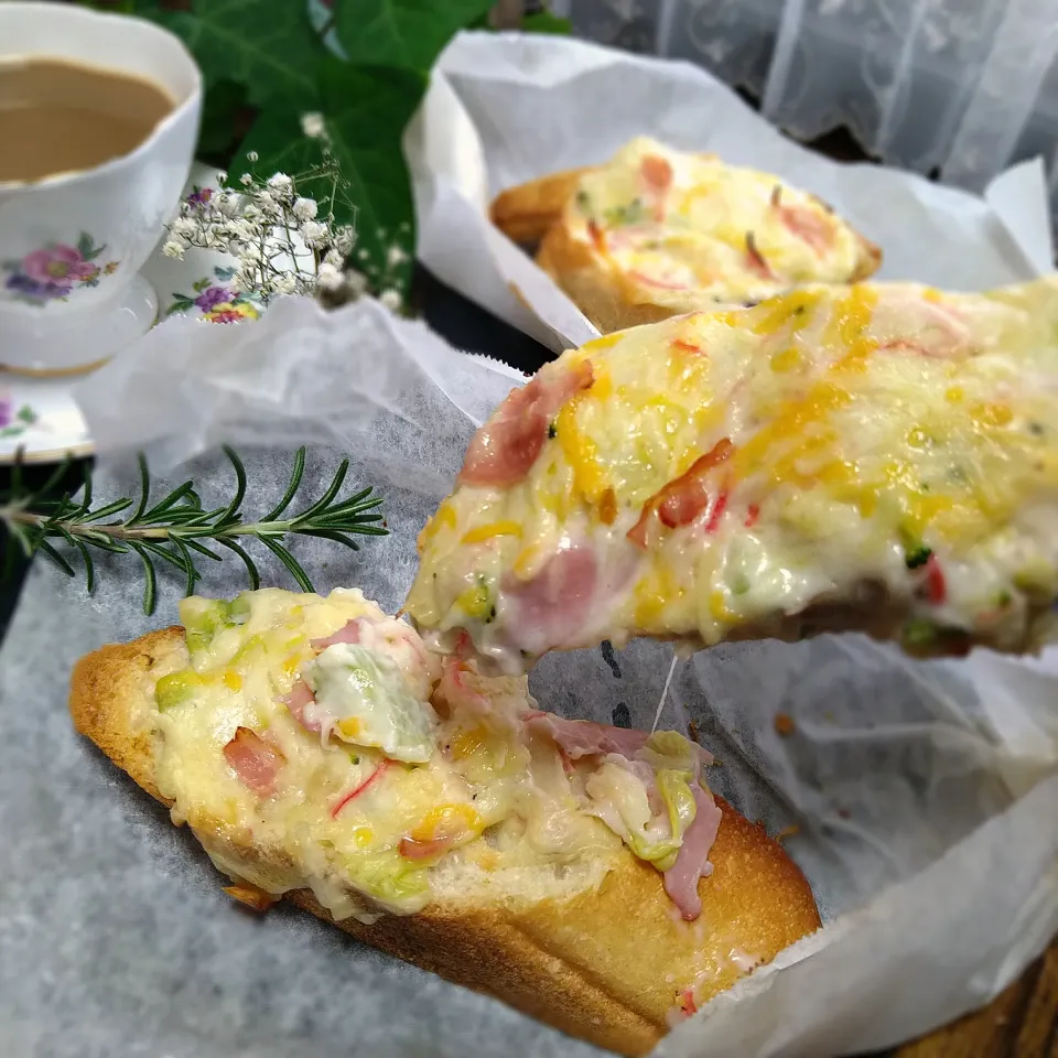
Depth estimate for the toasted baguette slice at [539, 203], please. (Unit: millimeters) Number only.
499

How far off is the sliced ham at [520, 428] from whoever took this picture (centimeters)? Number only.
27.4

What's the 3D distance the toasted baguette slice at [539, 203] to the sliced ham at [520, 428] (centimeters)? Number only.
24.2

